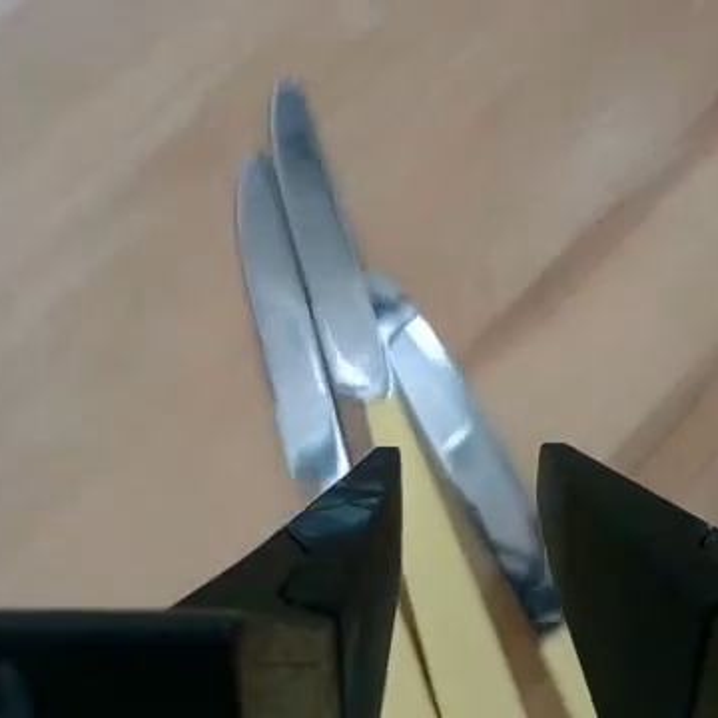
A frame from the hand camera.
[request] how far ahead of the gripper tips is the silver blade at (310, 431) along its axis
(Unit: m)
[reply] 0.054
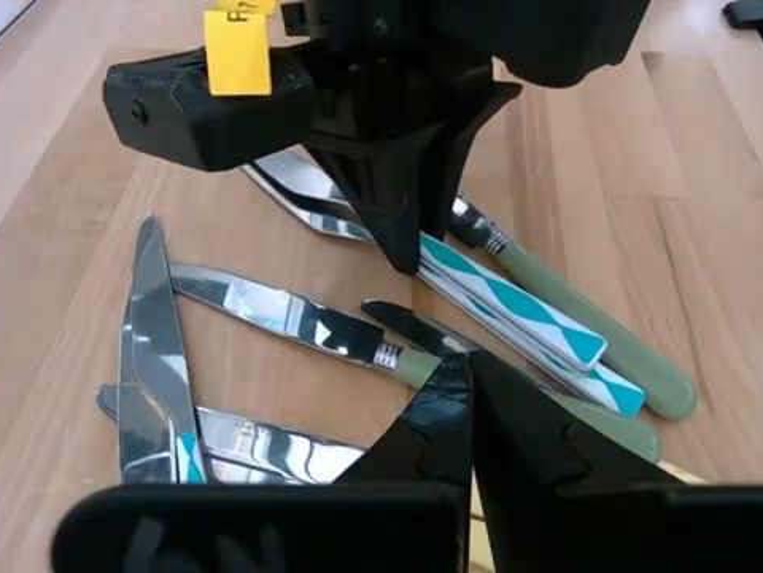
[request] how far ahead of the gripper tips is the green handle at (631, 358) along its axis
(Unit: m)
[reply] 0.085
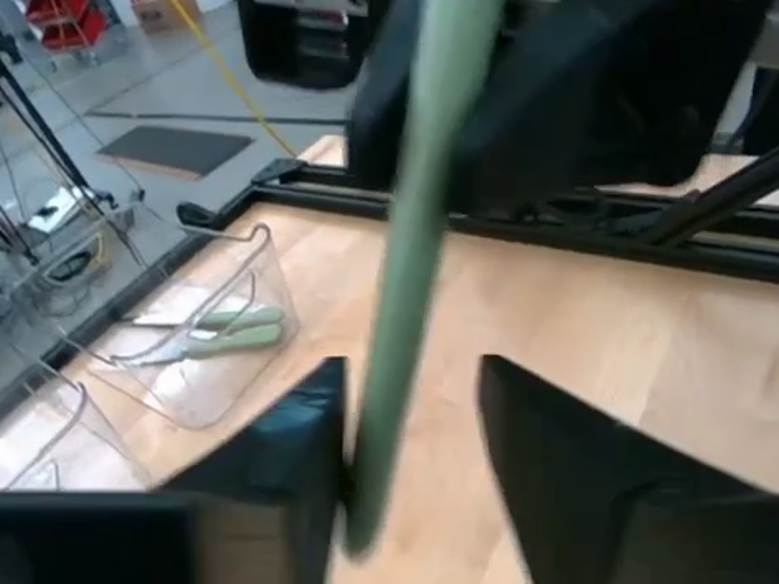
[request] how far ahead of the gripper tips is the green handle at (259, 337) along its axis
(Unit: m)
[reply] 0.384
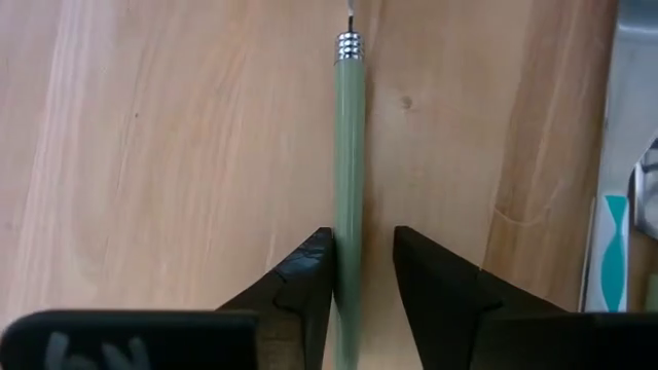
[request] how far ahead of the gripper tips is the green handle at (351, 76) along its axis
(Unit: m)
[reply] 0.011
